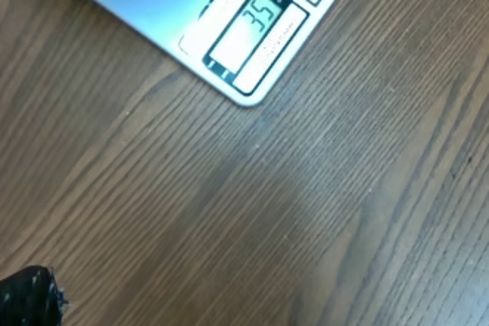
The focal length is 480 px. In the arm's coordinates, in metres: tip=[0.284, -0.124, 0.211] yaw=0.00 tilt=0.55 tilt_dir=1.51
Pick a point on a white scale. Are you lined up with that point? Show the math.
White scale: pixel (227, 5)
Going straight down, the gripper lands at: (278, 208)
Offset right in the image ~ -0.033 m
Offset up in the image ~ 0.127 m
Image right, in the arm's axes = (cos(yaw), sin(yaw)) = (cos(0.00), sin(0.00)) = (1.000, 0.000)
Image up, in the arm's axes = (-sin(yaw), cos(yaw)) = (0.000, 1.000)
Move = offset right * image right + offset up * image up = -0.033 * (1.000, 0.000) + 0.127 * (0.000, 1.000) = (-0.033, 0.127) m
Target = tip + move = (0.284, -0.124) + (-0.033, 0.127) = (0.251, 0.003) m
Length of the move = sqrt((-0.033)**2 + 0.127**2) = 0.131 m
Lined up (within 0.02 m)? 0.131 >= 0.02, so no
